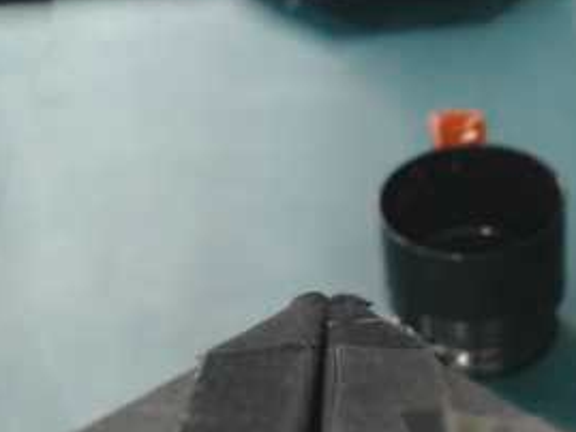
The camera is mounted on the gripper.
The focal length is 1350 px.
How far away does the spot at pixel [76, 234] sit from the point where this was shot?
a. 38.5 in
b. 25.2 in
b. 25.2 in
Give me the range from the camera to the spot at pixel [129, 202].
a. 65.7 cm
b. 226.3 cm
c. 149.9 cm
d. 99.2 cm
a. 65.7 cm
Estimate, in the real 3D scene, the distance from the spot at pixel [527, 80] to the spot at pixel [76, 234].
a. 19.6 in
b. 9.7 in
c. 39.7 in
b. 9.7 in
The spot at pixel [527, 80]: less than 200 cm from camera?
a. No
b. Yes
b. Yes
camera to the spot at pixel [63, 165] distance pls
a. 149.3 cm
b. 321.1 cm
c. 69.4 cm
c. 69.4 cm
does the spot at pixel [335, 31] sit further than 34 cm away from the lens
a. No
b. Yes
b. Yes
